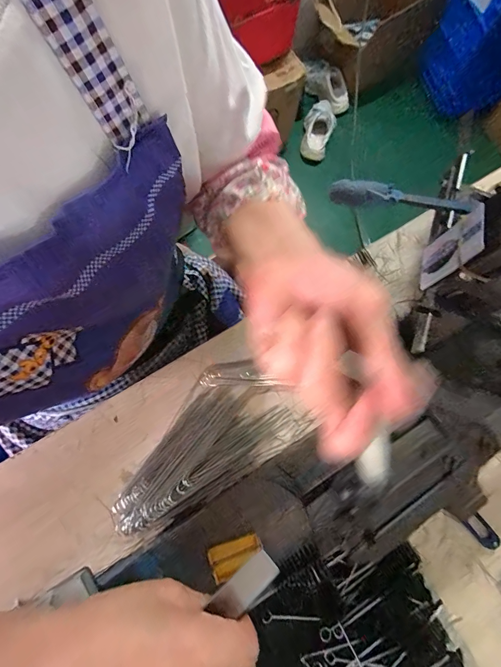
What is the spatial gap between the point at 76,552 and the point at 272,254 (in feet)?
1.243

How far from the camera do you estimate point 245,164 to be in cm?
28.6

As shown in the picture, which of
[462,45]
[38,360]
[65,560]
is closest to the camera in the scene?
[38,360]

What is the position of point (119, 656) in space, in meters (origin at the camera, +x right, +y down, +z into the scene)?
(-0.065, 0.161, 0.168)

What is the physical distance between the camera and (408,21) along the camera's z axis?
3.694 feet

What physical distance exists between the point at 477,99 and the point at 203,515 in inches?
50.92

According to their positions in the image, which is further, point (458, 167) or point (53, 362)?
point (458, 167)

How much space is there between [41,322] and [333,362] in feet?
0.618

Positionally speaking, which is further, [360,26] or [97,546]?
[360,26]

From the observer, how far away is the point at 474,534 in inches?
15.54

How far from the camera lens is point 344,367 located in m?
0.175

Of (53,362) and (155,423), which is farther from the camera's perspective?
(155,423)

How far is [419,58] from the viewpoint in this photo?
1136 millimetres

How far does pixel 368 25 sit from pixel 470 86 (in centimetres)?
42.4

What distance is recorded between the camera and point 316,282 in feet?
0.637

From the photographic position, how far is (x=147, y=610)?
18.8cm

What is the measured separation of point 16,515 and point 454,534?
50.0 centimetres

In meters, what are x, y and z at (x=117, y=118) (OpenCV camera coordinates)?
(-0.074, -0.120, 0.188)

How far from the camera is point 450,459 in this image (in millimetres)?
246

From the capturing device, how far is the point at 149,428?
0.396 m

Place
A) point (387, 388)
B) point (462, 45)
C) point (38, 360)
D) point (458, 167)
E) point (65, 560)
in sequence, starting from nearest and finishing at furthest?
point (387, 388) < point (38, 360) < point (65, 560) < point (458, 167) < point (462, 45)

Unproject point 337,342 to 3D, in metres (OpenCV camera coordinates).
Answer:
(0.045, 0.005, 0.176)

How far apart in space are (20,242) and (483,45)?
148.1 centimetres
